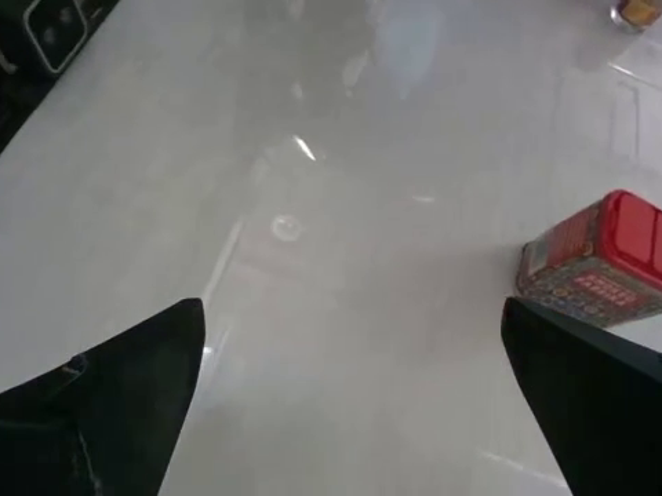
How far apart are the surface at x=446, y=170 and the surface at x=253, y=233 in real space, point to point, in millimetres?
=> 148 mm.
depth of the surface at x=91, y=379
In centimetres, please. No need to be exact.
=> 7 cm.
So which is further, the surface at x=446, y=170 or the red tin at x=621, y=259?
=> The surface at x=446, y=170.
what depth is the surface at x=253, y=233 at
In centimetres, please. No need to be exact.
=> 27 cm.
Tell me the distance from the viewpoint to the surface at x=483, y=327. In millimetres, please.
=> 286 mm.
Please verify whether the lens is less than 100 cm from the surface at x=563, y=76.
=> Yep.
